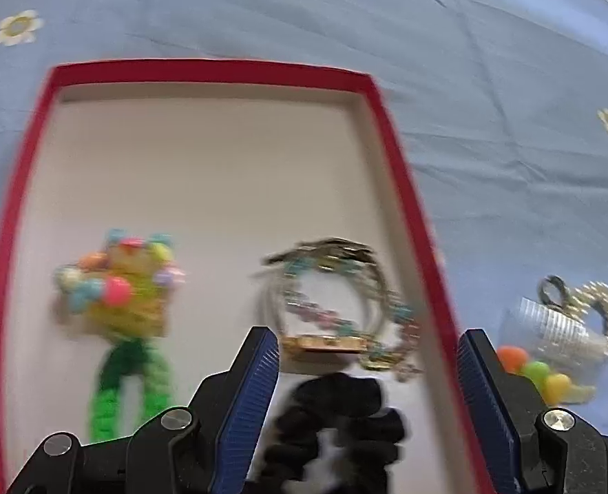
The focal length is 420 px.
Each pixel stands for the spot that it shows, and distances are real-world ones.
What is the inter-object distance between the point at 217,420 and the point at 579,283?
0.277 metres

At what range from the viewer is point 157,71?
9.56 inches

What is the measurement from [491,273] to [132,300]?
0.203 meters

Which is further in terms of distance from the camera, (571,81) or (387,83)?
(571,81)

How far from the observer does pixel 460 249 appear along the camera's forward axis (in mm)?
249

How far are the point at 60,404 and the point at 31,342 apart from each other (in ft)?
0.111

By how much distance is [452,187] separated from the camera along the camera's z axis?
0.889ft

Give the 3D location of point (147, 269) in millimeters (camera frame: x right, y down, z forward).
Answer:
(-68, 10, 175)

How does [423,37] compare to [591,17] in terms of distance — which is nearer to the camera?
[423,37]

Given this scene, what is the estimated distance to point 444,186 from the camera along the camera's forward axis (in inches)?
10.60

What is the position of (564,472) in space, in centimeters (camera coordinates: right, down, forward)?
(4.3, 4.0, 5.6)

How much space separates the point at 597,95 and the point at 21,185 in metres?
0.548

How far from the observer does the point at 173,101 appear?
252 millimetres

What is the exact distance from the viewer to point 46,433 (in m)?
0.152

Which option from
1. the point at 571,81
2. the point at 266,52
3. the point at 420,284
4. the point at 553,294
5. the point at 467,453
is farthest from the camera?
the point at 571,81

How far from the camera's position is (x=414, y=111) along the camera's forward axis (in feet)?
0.969

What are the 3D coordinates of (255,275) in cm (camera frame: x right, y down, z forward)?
(-2.4, 1.4, 21.4)

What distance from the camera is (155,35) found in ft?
0.910

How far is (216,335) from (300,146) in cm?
12.6

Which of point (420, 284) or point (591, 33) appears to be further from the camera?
point (591, 33)

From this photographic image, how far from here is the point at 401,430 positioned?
17.4cm

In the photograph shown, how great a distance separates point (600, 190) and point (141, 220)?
0.364 metres

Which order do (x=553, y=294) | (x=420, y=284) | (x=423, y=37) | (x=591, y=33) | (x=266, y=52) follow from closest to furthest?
(x=420, y=284)
(x=553, y=294)
(x=266, y=52)
(x=423, y=37)
(x=591, y=33)
